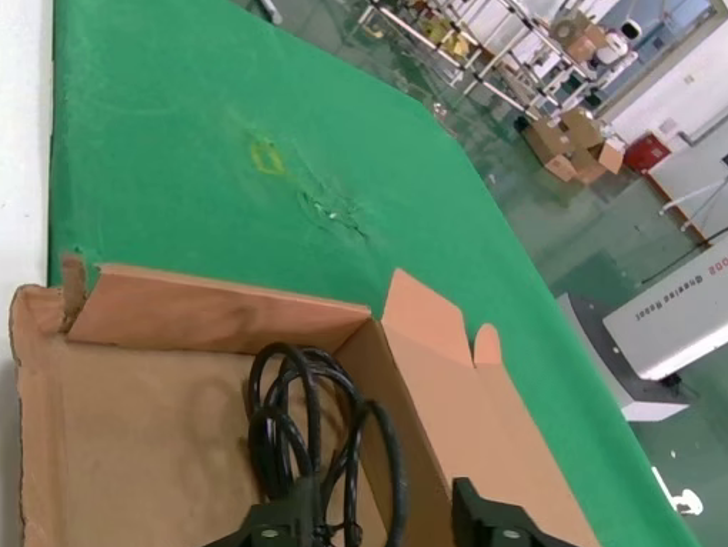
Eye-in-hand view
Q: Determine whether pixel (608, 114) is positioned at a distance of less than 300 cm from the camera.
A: No.
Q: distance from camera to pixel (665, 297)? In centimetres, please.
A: 215.2 cm.
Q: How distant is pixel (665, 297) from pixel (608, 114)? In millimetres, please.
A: 4520 mm.
